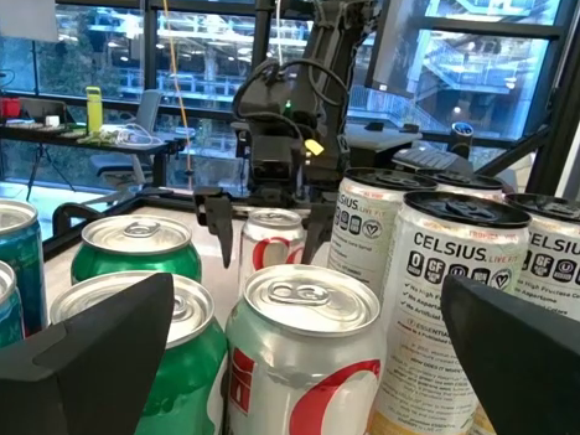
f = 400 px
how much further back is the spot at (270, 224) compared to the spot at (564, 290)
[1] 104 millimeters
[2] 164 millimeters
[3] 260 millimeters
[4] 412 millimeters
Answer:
[2] 164 millimeters
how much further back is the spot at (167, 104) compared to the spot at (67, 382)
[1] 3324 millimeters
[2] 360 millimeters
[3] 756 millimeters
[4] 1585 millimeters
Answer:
[1] 3324 millimeters
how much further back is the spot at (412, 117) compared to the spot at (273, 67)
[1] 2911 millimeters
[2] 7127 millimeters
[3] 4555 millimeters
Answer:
[1] 2911 millimeters
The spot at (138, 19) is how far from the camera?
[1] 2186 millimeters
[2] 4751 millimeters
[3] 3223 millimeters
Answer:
[3] 3223 millimeters
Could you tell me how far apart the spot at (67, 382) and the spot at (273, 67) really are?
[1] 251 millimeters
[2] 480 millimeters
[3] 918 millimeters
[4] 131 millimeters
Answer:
[2] 480 millimeters
